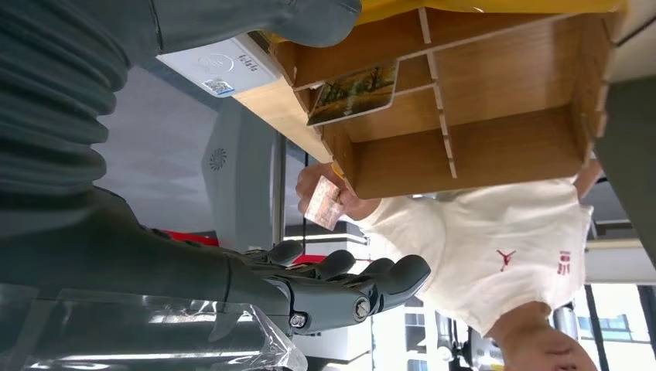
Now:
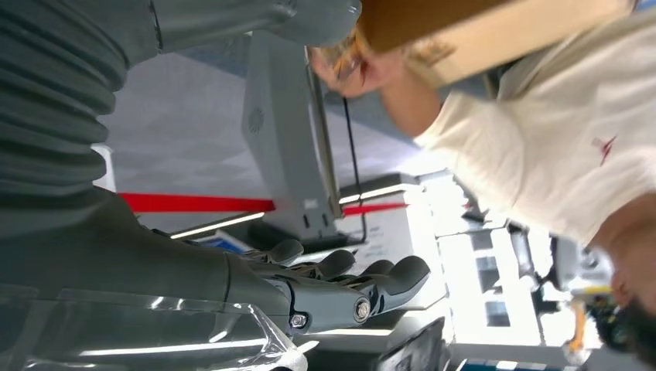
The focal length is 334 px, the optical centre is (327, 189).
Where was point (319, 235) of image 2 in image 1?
hidden
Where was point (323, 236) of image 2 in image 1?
hidden
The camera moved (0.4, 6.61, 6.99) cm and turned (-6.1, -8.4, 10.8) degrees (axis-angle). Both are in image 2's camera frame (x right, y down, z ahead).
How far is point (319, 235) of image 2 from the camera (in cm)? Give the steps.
Match in image 1: hidden, so can't triangulate
Depth ≈ 112.9 cm
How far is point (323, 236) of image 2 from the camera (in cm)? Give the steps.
Match in image 1: hidden, so can't triangulate
Depth ≈ 113.3 cm
